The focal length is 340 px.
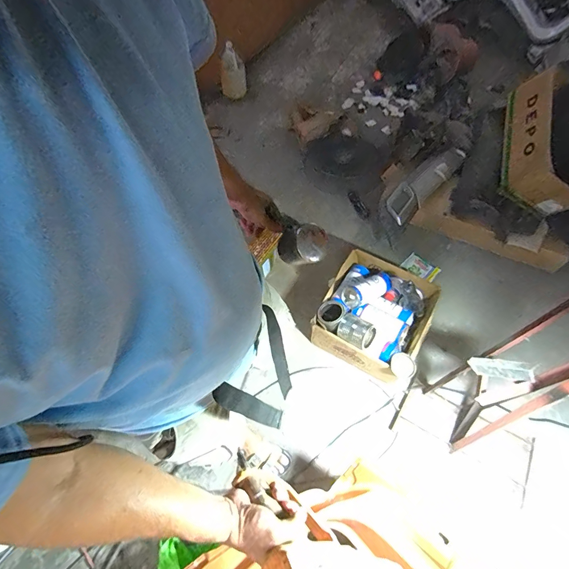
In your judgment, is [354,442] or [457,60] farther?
[457,60]

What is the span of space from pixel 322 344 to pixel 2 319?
1.215m

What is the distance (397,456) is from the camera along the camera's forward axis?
1.190m

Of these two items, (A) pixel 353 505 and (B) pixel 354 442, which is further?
(B) pixel 354 442

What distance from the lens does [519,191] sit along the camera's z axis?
4.750 ft

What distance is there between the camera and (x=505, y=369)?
3.004 feet

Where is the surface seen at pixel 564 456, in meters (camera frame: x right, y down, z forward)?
(1.070, 0.656, 1.286)

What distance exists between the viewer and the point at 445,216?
5.099ft

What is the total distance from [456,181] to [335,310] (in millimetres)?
919

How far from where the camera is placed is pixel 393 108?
2023 millimetres

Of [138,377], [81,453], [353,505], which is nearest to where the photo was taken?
[138,377]

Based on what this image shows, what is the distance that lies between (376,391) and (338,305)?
377 millimetres

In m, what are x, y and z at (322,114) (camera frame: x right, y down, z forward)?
(0.229, -1.020, 2.049)

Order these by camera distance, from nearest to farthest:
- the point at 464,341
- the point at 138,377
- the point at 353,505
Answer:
the point at 138,377 < the point at 353,505 < the point at 464,341

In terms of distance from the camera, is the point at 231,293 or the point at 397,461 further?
the point at 397,461

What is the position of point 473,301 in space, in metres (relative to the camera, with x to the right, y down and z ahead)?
(0.833, 0.076, 1.494)

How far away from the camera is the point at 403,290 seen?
1295 mm

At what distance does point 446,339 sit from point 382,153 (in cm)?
104.2

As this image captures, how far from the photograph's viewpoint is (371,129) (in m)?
1.937

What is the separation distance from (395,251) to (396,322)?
55.0cm

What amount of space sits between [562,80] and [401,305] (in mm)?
1208

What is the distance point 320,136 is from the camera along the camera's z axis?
2008 mm

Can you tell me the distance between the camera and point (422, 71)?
6.859 feet
